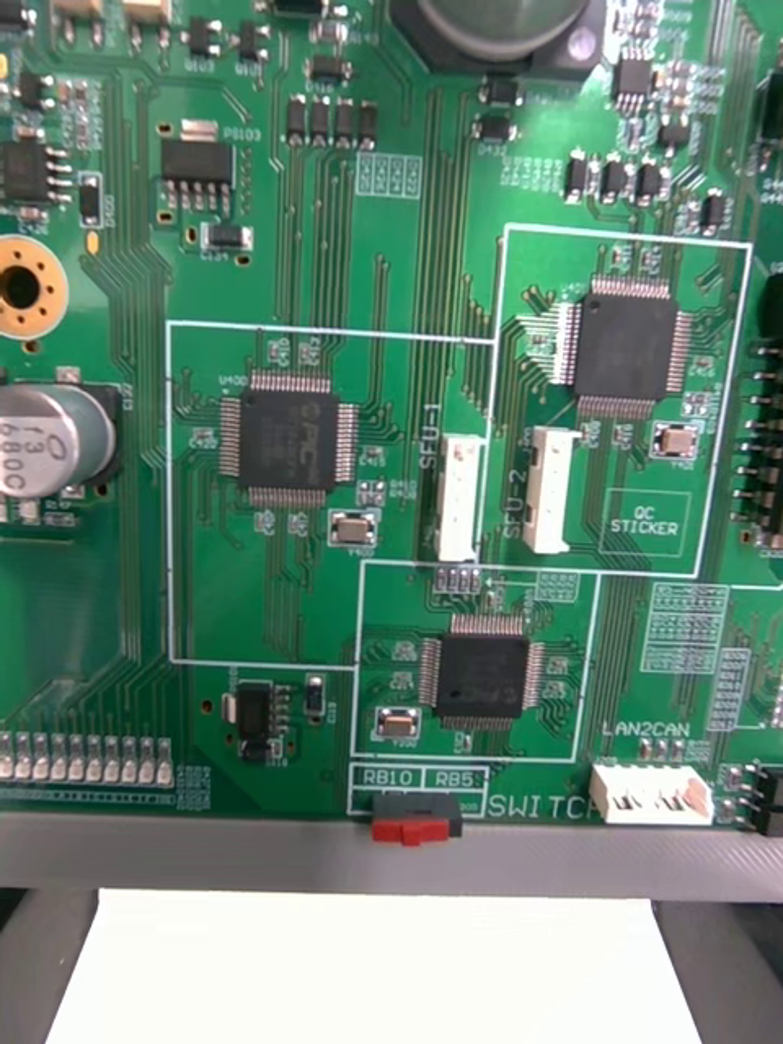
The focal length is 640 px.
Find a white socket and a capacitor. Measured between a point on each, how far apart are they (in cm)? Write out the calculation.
White socket: pixel (651, 795), depth ≈ 7.4 cm
Capacitor: pixel (56, 433), depth ≈ 5.5 cm
Offset in the image plane ≈ 7.1 cm
Depth offset = 7.4 - 5.5 = 1.9 cm
Total distance = sqrt(offset in the image plane^2 + depth offset^2) = sqrt(7.1^2 + 1.9^2) = 7.3 cm
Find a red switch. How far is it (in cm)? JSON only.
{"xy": [416, 827], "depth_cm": 7.0}
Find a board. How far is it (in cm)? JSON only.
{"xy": [263, 328], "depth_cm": 6.3}
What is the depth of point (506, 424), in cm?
6.6
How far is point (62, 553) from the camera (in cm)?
6.8
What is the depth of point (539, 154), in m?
0.061
